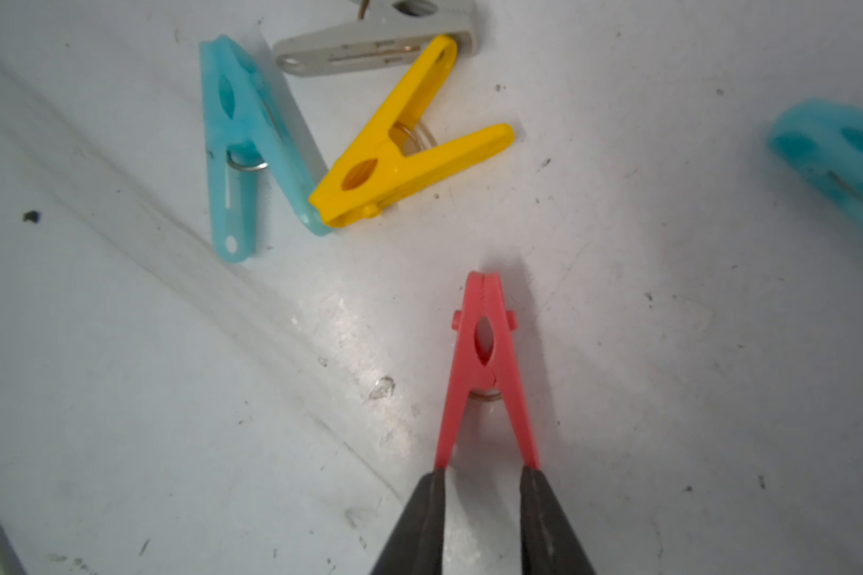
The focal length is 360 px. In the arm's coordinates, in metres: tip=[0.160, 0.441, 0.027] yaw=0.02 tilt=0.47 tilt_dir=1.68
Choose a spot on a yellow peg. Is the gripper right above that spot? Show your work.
Yellow peg: pixel (385, 170)
Spot straight below the gripper: (489, 471)
Gap right in the image ≈ -0.028 m
Gap up in the image ≈ 0.079 m
Image right, in the arm's axes = (cos(yaw), sin(yaw)) = (cos(0.02), sin(0.02)) = (1.000, 0.020)
Image up, in the arm's axes = (-sin(yaw), cos(yaw)) = (-0.020, 1.000)
Move = gap right × image right + gap up × image up = -0.028 × (1.000, 0.020) + 0.079 × (-0.020, 1.000) = (-0.030, 0.078) m
Target = tip + move = (0.160, 0.441) + (-0.030, 0.078) = (0.130, 0.519) m
Distance to move = √((-0.030)² + 0.078²) = 0.084 m
Lined up (within 0.02 m)? 0.084 ≥ 0.02, so no
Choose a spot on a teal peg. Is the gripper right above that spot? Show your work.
Teal peg: pixel (243, 148)
Spot straight below the gripper: (489, 471)
Gap right in the image ≈ -0.072 m
Gap up in the image ≈ 0.086 m
Image right, in the arm's axes = (cos(yaw), sin(yaw)) = (cos(0.02), sin(0.02)) = (1.000, 0.020)
Image up, in the arm's axes = (-sin(yaw), cos(yaw)) = (-0.020, 1.000)
Move = gap right × image right + gap up × image up = -0.072 × (1.000, 0.020) + 0.086 × (-0.020, 1.000) = (-0.074, 0.085) m
Target = tip + move = (0.160, 0.441) + (-0.074, 0.085) = (0.086, 0.526) m
Distance to move = √((-0.074)² + 0.085²) = 0.113 m
Lined up (within 0.02 m)? 0.113 ≥ 0.02, so no
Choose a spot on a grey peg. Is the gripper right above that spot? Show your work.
Grey peg: pixel (382, 27)
Spot straight below the gripper: (489, 471)
Gap right in the image ≈ -0.031 m
Gap up in the image ≈ 0.117 m
Image right, in the arm's axes = (cos(yaw), sin(yaw)) = (cos(0.02), sin(0.02)) = (1.000, 0.020)
Image up, in the arm's axes = (-sin(yaw), cos(yaw)) = (-0.020, 1.000)
Move = gap right × image right + gap up × image up = -0.031 × (1.000, 0.020) + 0.117 × (-0.020, 1.000) = (-0.033, 0.116) m
Target = tip + move = (0.160, 0.441) + (-0.033, 0.116) = (0.127, 0.557) m
Distance to move = √((-0.033)² + 0.116²) = 0.121 m
Lined up (within 0.02 m)? 0.121 ≥ 0.02, so no
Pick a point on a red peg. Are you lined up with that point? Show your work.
Red peg: pixel (484, 366)
Spot straight below the gripper: (489, 471)
Gap right in the image ≈ -0.001 m
Gap up in the image ≈ 0.030 m
Image right, in the arm's axes = (cos(yaw), sin(yaw)) = (cos(0.02), sin(0.02)) = (1.000, 0.020)
Image up, in the arm's axes = (-sin(yaw), cos(yaw)) = (-0.020, 1.000)
Move = gap right × image right + gap up × image up = -0.001 × (1.000, 0.020) + 0.030 × (-0.020, 1.000) = (-0.002, 0.030) m
Target = tip + move = (0.160, 0.441) + (-0.002, 0.030) = (0.158, 0.471) m
Distance to move = √((-0.002)² + 0.030²) = 0.030 m
Lined up (within 0.02 m)? 0.030 ≥ 0.02, so no
